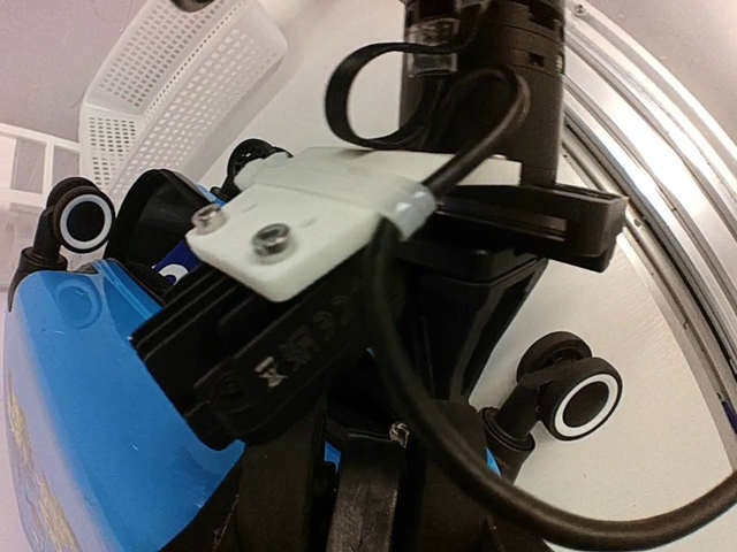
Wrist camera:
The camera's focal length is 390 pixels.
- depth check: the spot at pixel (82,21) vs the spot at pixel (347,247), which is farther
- the spot at pixel (82,21)
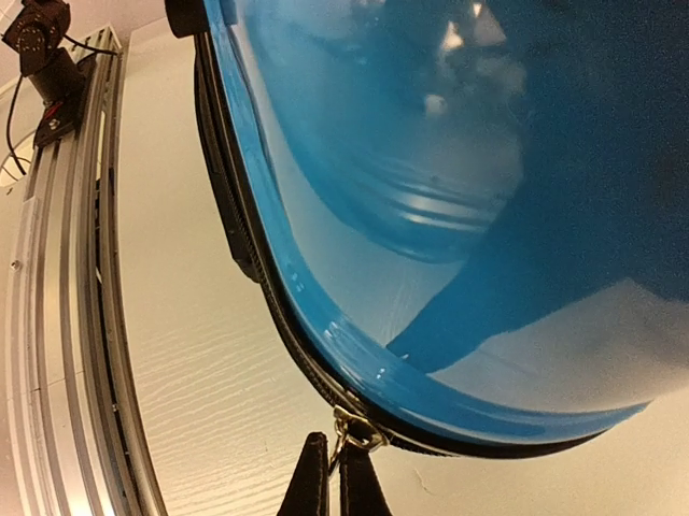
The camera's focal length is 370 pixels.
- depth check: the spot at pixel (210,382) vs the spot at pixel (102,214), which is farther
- the spot at pixel (102,214)
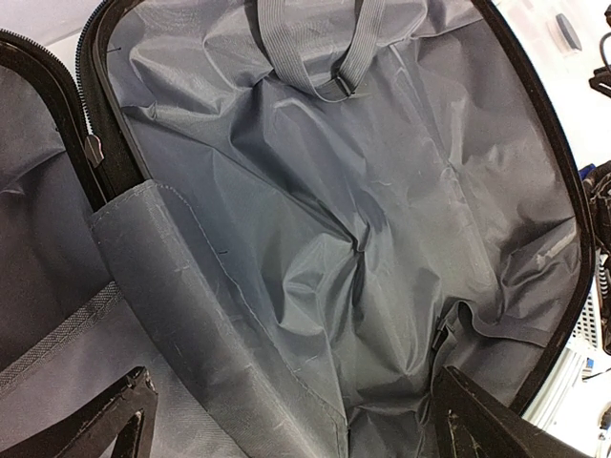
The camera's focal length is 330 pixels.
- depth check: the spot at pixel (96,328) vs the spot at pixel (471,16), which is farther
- the spot at pixel (471,16)
